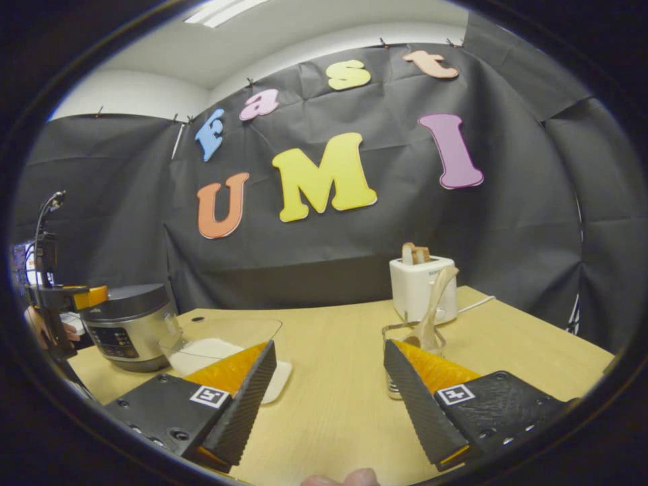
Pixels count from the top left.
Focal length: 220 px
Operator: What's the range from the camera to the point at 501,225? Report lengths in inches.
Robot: 22.1 inches
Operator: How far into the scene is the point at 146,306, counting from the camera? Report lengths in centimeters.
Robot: 31.1 centimeters
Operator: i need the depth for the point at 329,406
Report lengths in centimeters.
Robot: 22.8 centimeters
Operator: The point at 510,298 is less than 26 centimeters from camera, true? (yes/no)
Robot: no
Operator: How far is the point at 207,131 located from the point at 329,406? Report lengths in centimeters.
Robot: 147.9 centimeters
